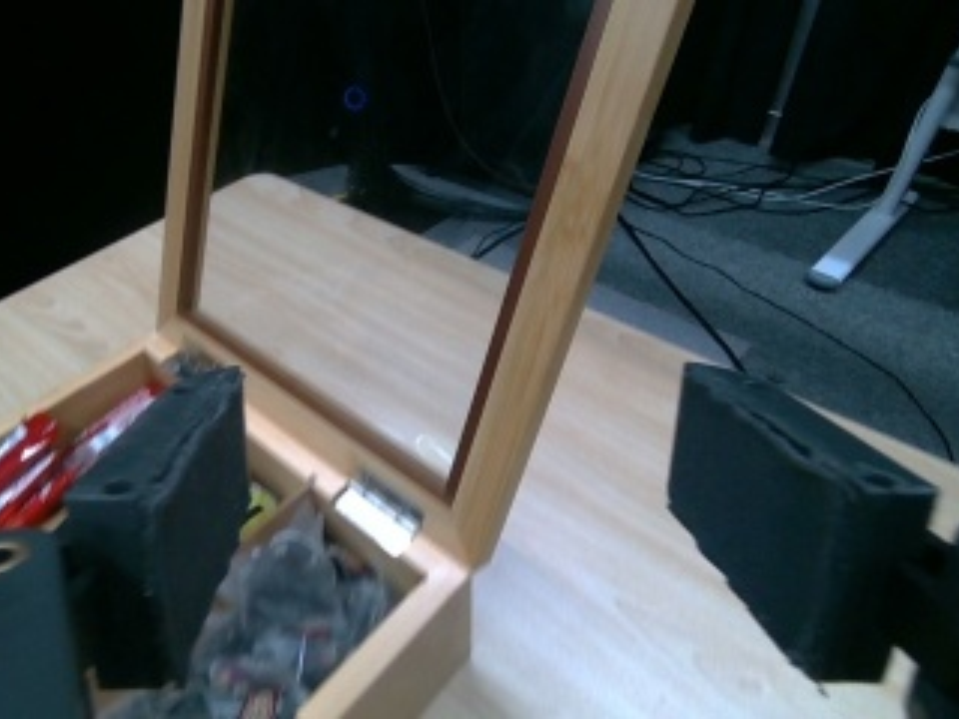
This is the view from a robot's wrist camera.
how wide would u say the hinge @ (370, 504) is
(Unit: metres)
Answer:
It measures about 0.019 m.
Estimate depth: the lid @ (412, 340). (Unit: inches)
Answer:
Depth: 11.6 in.
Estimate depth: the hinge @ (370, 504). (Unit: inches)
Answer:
Estimated at 10.7 in.
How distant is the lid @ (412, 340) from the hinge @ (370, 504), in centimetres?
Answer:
Just about 7.5 cm.
